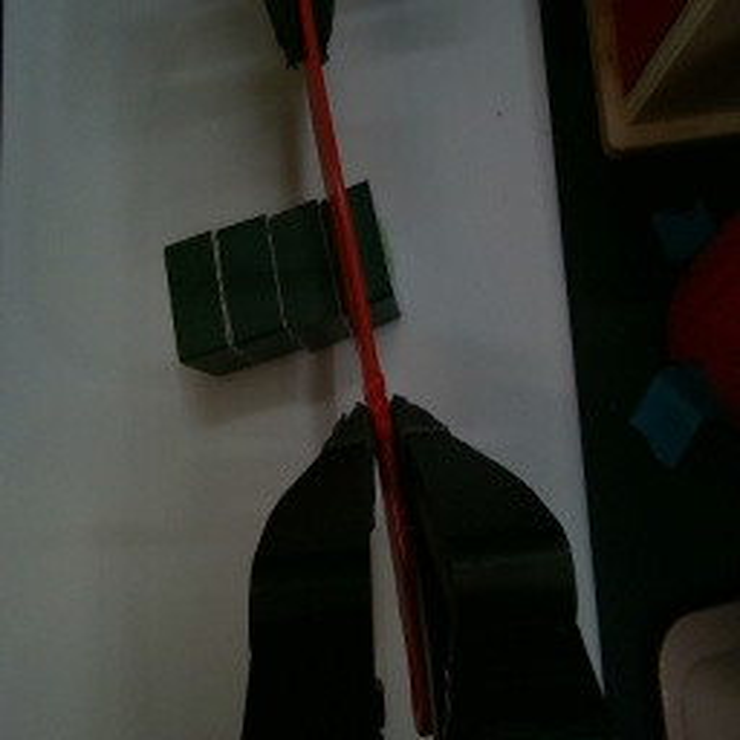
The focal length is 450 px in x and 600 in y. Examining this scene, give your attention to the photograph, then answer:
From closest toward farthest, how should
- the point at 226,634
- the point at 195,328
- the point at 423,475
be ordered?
the point at 423,475, the point at 195,328, the point at 226,634

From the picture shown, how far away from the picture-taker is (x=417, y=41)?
0.630ft

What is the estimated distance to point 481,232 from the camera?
0.609 feet

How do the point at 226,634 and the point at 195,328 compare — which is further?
the point at 226,634

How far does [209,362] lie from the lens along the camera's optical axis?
0.543 ft

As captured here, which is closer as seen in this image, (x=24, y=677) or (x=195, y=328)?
(x=195, y=328)

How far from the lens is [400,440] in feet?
0.364

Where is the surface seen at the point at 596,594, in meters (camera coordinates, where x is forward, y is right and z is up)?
(0.176, 0.088, -0.066)

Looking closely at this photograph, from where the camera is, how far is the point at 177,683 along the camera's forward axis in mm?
178

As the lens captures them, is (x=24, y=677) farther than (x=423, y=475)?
Yes

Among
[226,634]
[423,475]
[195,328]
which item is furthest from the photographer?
[226,634]

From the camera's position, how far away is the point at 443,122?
18.9 cm

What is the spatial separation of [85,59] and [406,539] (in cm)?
21.0

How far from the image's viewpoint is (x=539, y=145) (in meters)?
0.187

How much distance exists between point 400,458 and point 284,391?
8.4cm

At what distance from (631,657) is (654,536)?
3.6 cm

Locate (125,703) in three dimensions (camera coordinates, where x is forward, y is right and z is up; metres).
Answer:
(0.179, -0.099, -0.100)

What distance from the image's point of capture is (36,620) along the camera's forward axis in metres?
0.182

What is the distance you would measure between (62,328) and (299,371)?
0.103 meters

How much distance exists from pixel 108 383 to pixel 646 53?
230mm

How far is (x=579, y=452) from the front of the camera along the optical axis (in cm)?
17.9

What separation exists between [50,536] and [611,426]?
9.08 inches

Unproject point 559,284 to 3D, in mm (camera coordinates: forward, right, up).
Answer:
(183, 76, 26)
